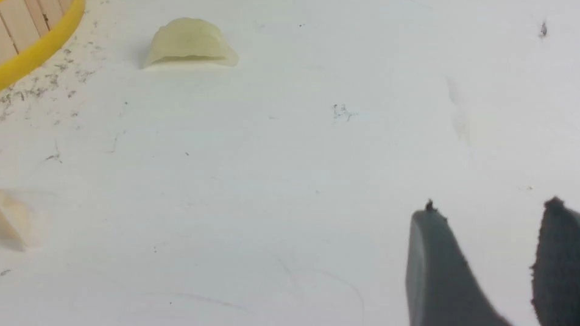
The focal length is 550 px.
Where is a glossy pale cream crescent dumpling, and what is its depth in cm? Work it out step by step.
Pixel: (187, 40)
Endpoints: (191, 18), (191, 59)
Span in the image = 59 - 18 = 41 px
Actual span ≈ 2.6 cm
Distance from the camera = focal length * actual span / span in the image = 550 * 2.6 / 41 = 34.9 cm
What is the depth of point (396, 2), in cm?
39.6
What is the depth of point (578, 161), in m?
0.281
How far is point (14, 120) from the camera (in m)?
0.330
